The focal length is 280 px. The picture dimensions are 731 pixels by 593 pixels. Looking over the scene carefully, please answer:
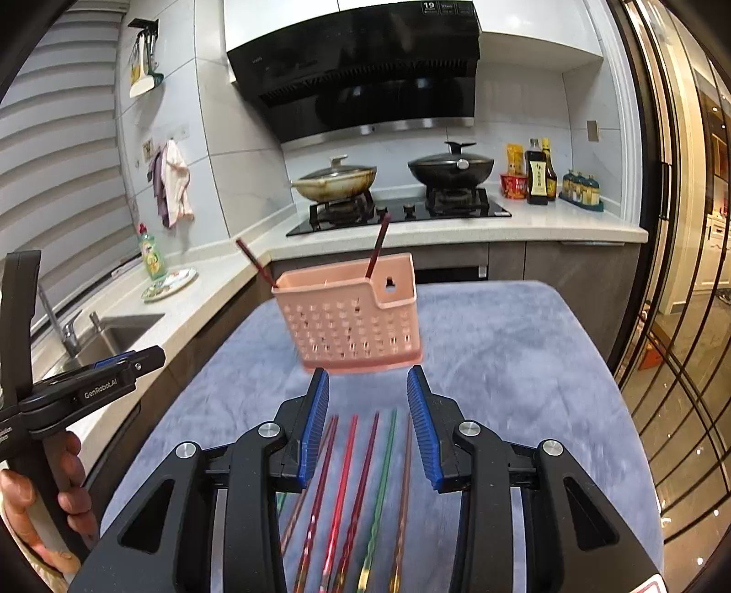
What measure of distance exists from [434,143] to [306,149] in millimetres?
608

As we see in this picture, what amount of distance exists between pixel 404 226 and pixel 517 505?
0.762 metres

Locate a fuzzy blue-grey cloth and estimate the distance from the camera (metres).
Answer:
(503,365), 0.353 metres

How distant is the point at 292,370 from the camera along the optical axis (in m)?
0.433

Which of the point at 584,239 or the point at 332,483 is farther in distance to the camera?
the point at 584,239

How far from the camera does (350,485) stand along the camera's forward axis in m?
0.247

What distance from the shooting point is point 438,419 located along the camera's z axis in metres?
0.082

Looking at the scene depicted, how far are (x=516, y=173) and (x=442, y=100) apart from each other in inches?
17.79

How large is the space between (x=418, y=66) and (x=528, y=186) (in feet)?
2.066

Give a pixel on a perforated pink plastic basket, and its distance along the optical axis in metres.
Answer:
(354,322), 0.365 metres

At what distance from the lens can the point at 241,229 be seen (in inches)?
37.01

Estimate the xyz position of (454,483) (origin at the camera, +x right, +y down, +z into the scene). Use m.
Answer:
(0.023, 0.048, 0.059)

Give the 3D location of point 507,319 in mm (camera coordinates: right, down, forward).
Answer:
(245, 38, 444)

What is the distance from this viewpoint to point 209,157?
0.741 m

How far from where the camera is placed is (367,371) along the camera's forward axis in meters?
0.401

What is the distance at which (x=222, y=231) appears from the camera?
865mm

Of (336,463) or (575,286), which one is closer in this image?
(336,463)

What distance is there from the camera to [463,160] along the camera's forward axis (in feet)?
2.023

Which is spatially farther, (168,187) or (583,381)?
(168,187)
